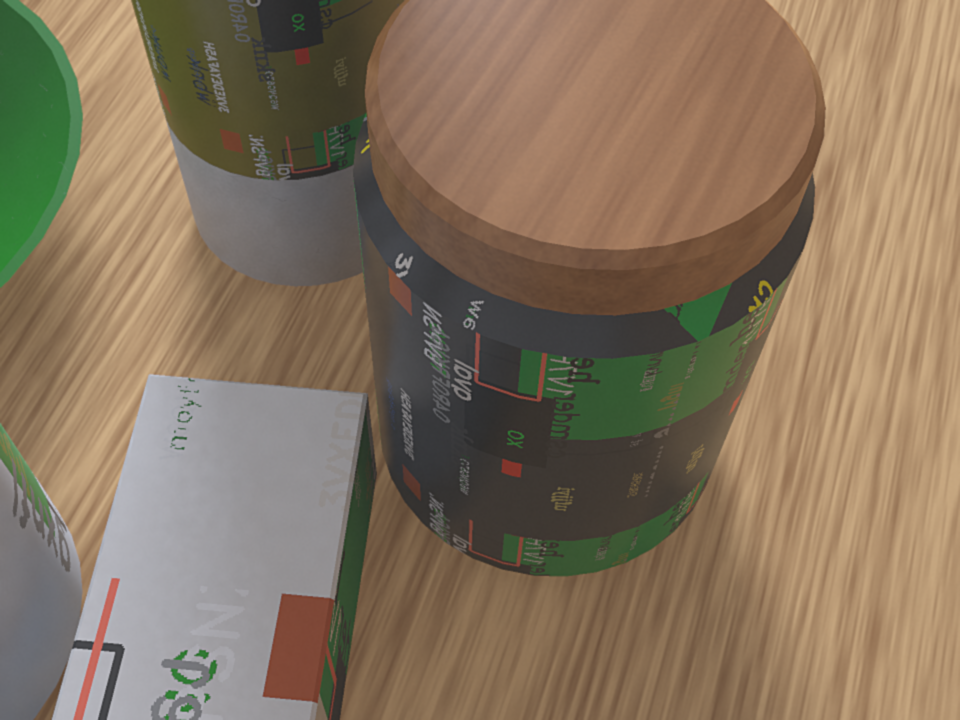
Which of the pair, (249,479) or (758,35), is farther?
(249,479)

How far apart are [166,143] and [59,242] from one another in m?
0.041

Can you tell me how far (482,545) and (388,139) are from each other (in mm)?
100

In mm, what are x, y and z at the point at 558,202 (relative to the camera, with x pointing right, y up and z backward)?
(11, 22, -167)

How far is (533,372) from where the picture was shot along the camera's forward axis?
18.2 centimetres

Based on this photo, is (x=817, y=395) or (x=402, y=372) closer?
(x=402, y=372)

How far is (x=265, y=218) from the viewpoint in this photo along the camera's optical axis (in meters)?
0.274

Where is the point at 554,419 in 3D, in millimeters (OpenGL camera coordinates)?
(12, -10, -193)

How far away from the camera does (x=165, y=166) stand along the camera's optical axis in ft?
1.035

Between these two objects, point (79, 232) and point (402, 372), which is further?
point (79, 232)

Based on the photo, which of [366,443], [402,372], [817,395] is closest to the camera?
[402,372]

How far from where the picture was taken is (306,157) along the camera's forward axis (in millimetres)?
256

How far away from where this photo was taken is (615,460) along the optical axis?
8.11 inches

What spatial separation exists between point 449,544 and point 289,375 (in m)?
0.060

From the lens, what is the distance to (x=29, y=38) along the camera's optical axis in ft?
1.010

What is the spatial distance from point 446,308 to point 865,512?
13.2 centimetres

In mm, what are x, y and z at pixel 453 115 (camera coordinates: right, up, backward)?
(-4, 36, -175)

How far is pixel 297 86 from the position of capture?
0.239 metres

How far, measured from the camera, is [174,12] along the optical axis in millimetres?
227

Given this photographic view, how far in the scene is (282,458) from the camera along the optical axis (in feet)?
0.747

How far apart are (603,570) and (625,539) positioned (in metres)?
0.020

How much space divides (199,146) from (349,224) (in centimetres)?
4.0

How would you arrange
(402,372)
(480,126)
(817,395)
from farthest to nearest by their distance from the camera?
(817,395), (402,372), (480,126)
